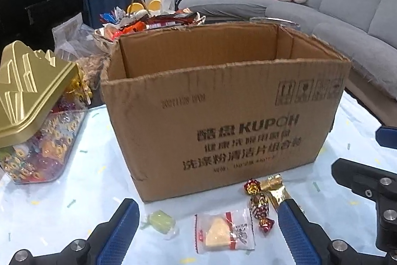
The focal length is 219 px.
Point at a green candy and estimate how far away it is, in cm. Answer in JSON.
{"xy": [161, 221], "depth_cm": 21.2}
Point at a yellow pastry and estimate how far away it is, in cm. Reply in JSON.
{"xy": [225, 231], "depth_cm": 20.4}
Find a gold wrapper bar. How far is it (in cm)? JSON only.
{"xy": [277, 190], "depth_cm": 23.0}
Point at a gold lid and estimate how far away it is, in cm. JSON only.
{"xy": [30, 116], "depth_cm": 20.3}
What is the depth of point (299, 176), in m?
0.258
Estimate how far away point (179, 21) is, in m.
0.433
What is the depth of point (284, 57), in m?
0.290
